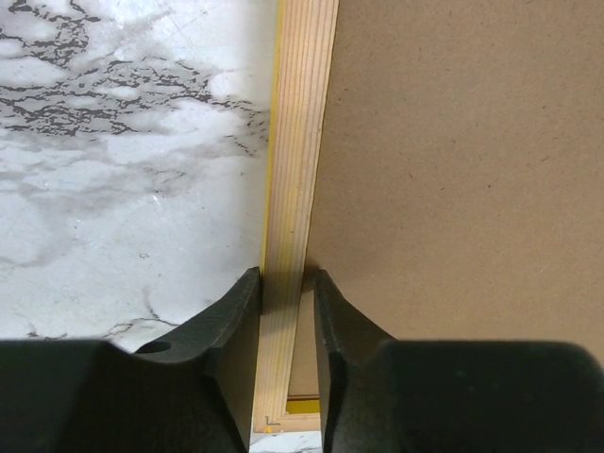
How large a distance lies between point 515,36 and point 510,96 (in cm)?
1.8

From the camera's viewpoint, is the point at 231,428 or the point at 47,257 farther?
the point at 47,257

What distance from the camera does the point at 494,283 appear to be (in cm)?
16.5

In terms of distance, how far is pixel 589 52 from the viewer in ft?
0.40

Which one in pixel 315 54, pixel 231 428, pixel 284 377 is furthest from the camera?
pixel 284 377

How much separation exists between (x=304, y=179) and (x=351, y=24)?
4.9 cm

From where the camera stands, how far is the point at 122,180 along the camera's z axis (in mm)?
132

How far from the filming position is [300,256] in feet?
0.45

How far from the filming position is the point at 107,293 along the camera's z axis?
0.509 ft

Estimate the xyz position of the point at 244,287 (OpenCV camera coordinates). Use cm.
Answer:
(-1.9, 1.8, 11.9)

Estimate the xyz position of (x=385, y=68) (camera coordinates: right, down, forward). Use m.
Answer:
(0.025, -0.051, 0.116)

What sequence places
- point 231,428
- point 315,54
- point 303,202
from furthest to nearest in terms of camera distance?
point 303,202 → point 315,54 → point 231,428

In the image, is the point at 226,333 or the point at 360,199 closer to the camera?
the point at 226,333

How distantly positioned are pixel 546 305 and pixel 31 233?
0.741 feet

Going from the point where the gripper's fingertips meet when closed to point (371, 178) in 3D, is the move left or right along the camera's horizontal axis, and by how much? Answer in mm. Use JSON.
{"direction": "right", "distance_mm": 31}

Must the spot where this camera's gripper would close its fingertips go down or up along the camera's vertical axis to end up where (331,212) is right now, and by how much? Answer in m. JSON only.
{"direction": "up", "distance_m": 0.026}

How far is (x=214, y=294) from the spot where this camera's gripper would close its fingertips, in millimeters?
37

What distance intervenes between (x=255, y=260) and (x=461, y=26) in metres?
0.11

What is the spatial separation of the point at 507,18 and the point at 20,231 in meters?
0.18

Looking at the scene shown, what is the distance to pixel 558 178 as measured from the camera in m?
0.14

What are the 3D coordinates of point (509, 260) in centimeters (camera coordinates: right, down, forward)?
(8.9, 1.3, 16.0)

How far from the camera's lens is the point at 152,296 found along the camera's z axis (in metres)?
0.16

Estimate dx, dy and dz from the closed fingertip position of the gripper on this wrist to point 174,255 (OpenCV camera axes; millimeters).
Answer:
(-47, -9, 1)

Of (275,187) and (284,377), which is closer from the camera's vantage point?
(275,187)

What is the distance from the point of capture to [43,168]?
12.7cm

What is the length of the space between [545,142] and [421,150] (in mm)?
47

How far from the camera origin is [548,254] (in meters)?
0.16
